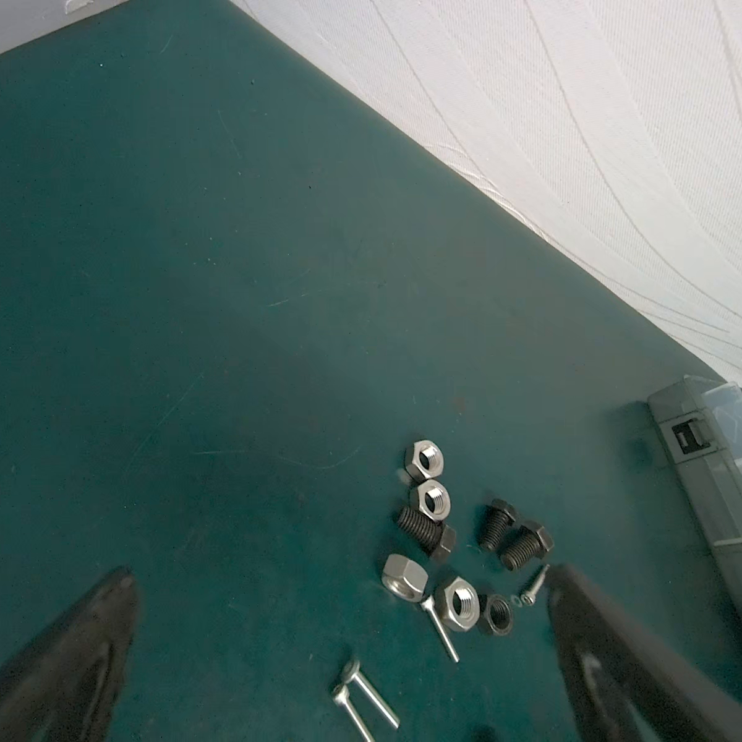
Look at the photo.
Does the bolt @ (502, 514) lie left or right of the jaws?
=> right
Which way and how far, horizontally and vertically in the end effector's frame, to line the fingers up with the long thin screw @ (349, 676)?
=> 0.7 centimetres right / 13.9 centimetres down
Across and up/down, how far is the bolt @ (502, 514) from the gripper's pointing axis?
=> 11.4 centimetres right / 12.7 centimetres down
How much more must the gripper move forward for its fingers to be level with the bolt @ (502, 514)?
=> 14.7 centimetres
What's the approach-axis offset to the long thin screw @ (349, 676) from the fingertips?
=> 5.9 centimetres
